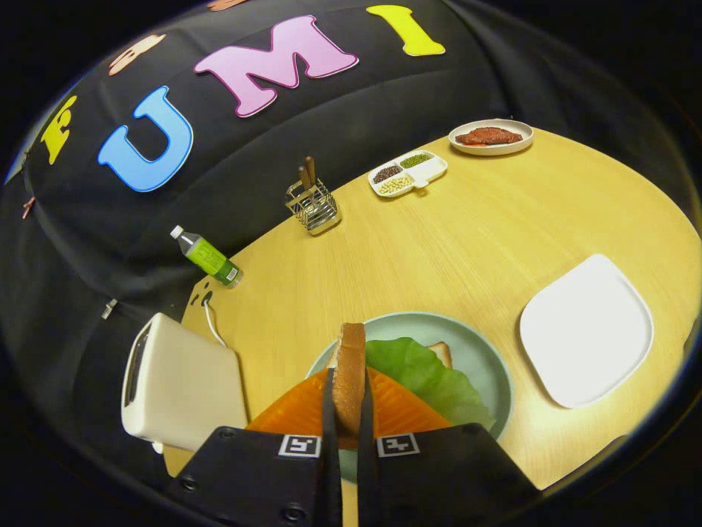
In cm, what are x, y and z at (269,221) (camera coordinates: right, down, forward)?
(-23.6, -14.3, 67.9)

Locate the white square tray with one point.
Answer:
(587, 330)

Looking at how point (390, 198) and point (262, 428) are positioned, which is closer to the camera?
point (262, 428)

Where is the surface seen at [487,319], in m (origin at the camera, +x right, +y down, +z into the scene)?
(0.139, 0.064, 0.217)

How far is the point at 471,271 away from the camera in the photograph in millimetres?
265

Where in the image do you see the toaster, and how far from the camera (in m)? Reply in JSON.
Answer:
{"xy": [180, 382], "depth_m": 0.189}

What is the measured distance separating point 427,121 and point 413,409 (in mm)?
726

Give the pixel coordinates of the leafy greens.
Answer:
(423, 371)

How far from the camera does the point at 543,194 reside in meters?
0.27

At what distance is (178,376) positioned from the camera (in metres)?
0.20

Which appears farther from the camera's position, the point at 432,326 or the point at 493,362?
the point at 432,326

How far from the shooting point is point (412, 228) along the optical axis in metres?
0.37

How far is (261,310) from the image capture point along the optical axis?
1.372ft

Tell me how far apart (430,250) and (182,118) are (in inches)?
26.83

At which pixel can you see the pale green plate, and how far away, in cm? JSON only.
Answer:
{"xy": [480, 345], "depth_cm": 19.0}

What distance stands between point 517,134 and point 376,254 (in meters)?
0.42

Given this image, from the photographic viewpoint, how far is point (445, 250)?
30.6 cm

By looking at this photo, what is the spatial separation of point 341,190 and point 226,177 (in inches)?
12.32

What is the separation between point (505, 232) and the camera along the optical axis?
27.0cm

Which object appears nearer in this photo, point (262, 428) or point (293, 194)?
point (262, 428)

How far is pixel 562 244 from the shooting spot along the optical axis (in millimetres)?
211
